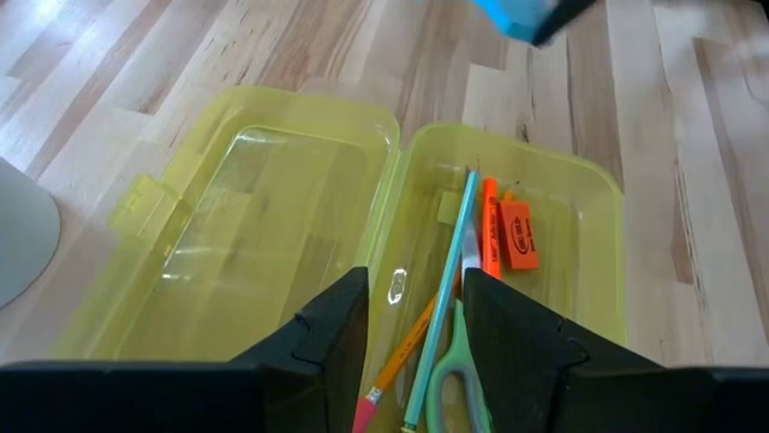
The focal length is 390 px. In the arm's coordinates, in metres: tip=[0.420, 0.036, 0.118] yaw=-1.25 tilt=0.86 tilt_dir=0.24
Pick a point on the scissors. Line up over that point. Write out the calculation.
Scissors: pixel (454, 365)
Where the gripper would land: (386, 360)
Error right in the picture: about 0.037 m
Error up in the picture: about -0.003 m
Picture right, in the arm's axes = (cos(yaw), sin(yaw)) = (cos(-1.25), sin(-1.25)) = (0.315, -0.949)
Picture up, in the arm's axes = (-sin(yaw), cos(yaw)) = (0.949, 0.315)
Move = error right * picture right + error up * picture up = 0.037 * (0.315, -0.949) + (-0.003) * (0.949, 0.315) = (0.009, -0.036) m
Goal = tip + move = (0.420, 0.036) + (0.009, -0.036) = (0.429, 0.000) m
Length of the move = sqrt(0.009^2 + (-0.036)^2) = 0.037 m
Lined up before the move (within 0.02 m)? 0.037 >= 0.02, so no
